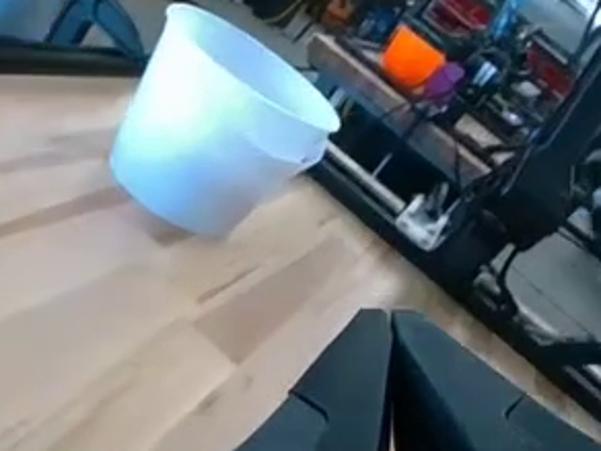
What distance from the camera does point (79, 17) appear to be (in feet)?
2.129

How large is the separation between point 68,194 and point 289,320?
6.58 inches

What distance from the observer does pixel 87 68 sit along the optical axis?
589mm

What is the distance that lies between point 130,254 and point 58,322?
0.299ft

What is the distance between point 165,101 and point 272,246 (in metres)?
0.157

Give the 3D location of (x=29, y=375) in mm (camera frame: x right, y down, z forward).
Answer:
(-117, 65, 294)

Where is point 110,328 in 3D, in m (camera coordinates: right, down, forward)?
(-0.098, 0.053, 0.350)

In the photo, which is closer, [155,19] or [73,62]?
[73,62]

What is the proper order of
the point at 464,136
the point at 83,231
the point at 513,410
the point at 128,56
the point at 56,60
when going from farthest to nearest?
the point at 464,136 → the point at 128,56 → the point at 56,60 → the point at 83,231 → the point at 513,410

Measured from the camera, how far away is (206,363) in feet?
1.231

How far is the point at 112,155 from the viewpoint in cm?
48.9

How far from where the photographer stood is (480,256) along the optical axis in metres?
0.717

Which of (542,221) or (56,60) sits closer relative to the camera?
(56,60)

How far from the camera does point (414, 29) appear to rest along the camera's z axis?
2.042 m

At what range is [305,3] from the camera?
4642mm

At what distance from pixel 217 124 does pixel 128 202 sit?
0.087 meters

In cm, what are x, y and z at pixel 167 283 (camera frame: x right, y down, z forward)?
(-8.1, 3.5, 41.4)

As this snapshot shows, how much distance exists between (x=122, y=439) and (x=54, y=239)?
134 mm

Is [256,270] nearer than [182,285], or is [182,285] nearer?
[182,285]

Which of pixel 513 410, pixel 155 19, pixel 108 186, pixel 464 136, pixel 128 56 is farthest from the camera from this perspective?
pixel 155 19

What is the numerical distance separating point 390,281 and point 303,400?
57.8cm

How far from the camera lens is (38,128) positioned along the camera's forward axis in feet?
1.526

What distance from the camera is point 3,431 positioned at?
265 mm
